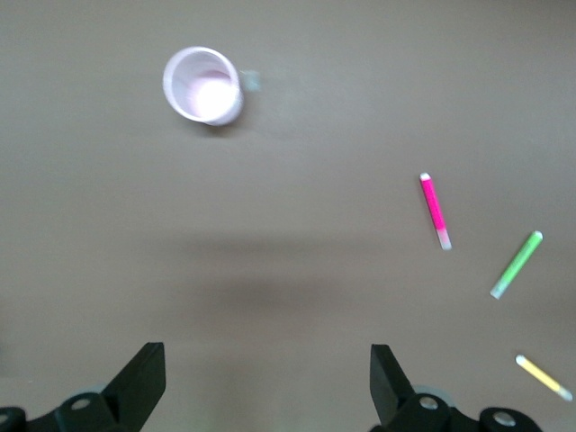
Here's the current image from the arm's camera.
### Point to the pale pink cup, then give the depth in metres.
(202, 84), 0.527 m

